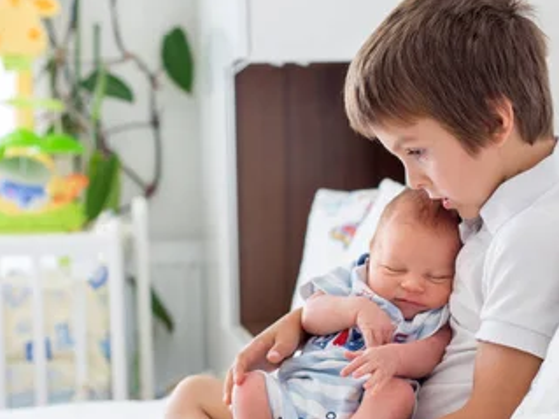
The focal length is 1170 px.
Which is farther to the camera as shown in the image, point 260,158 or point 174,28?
point 174,28

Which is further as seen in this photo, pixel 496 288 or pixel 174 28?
pixel 174 28

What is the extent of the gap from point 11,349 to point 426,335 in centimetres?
148

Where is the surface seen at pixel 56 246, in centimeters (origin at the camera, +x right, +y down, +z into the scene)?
(-46, 8, 239)

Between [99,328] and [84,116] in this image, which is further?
[84,116]

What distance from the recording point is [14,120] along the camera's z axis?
3116mm

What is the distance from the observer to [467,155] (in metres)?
1.16

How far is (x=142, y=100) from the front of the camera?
3.22 meters

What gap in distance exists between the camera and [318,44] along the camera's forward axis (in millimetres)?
2209

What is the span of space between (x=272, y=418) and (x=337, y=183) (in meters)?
1.41

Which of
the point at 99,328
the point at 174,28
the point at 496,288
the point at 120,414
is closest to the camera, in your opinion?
the point at 496,288

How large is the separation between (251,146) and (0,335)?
670 millimetres

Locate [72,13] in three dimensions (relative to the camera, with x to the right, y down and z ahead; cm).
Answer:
(-56, -53, 316)

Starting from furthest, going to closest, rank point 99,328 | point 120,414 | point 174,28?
point 174,28
point 99,328
point 120,414

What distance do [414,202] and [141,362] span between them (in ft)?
5.36

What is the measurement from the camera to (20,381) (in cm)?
251

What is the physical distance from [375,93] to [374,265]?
0.23 metres

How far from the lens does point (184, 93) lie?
3.21 metres

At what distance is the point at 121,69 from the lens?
3206mm

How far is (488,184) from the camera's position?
1.17m

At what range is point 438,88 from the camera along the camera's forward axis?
1.13m

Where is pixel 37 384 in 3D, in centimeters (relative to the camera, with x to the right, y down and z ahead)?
(-50, 36, 240)

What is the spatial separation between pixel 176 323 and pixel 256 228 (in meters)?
0.80
